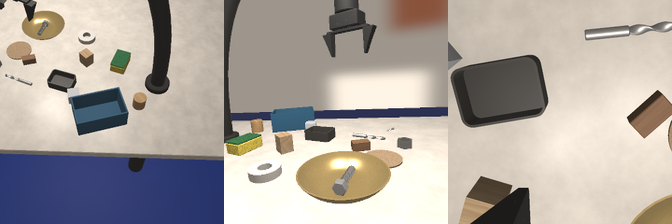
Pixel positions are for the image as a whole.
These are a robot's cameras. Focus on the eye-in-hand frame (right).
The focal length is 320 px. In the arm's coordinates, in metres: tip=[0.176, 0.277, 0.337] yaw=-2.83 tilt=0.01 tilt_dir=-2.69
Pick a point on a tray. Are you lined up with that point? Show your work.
Tray: pixel (500, 91)
Spot straight below the gripper: (611, 84)
Offset right in the image ≈ -0.130 m
Offset up in the image ≈ -0.008 m
Image right, in the arm's axes = (cos(yaw), sin(yaw)) = (cos(-2.83), sin(-2.83)) = (-0.952, -0.307)
Image up, in the arm's axes = (-sin(yaw), cos(yaw)) = (0.307, -0.952)
Move = offset right × image right + offset up × image up = -0.130 × (-0.952, -0.307) + (-0.008) × (0.307, -0.952) = (0.121, 0.048) m
New position = tip + move = (0.176, 0.277) + (0.121, 0.048) = (0.297, 0.325) m
Distance to move = √(0.121² + 0.048²) = 0.130 m
Lined up (within 0.02 m)? 0.130 ≥ 0.02, so no
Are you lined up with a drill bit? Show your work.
Drill bit: pixel (630, 30)
Spot straight below the gripper: (611, 84)
Offset right in the image ≈ 0.018 m
Offset up in the image ≈ 0.062 m
Image right, in the arm's axes = (cos(yaw), sin(yaw)) = (cos(-2.83), sin(-2.83)) = (-0.952, -0.307)
Image up, in the arm's axes = (-sin(yaw), cos(yaw)) = (0.307, -0.952)
Move = offset right × image right + offset up × image up = 0.018 × (-0.952, -0.307) + 0.062 × (0.307, -0.952) = (0.002, -0.065) m
New position = tip + move = (0.176, 0.277) + (0.002, -0.065) = (0.178, 0.212) m
Distance to move = √(0.002² + (-0.065)²) = 0.065 m
Lined up (within 0.02 m)? 0.065 ≥ 0.02, so no
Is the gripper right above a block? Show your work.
Block: pixel (651, 114)
Spot straight below the gripper: (611, 84)
Offset right in the image ≈ 0.042 m
Offset up in the image ≈ -0.028 m
Image right, in the arm's axes = (cos(yaw), sin(yaw)) = (cos(-2.83), sin(-2.83)) = (-0.952, -0.307)
Image up, in the arm's axes = (-sin(yaw), cos(yaw)) = (0.307, -0.952)
Move = offset right × image right + offset up × image up = 0.042 × (-0.952, -0.307) + (-0.028) × (0.307, -0.952) = (-0.049, 0.014) m
New position = tip + move = (0.176, 0.277) + (-0.049, 0.014) = (0.127, 0.291) m
Distance to move = √((-0.049)² + 0.014²) = 0.051 m
Lined up (within 0.02 m)? 0.051 ≥ 0.02, so no
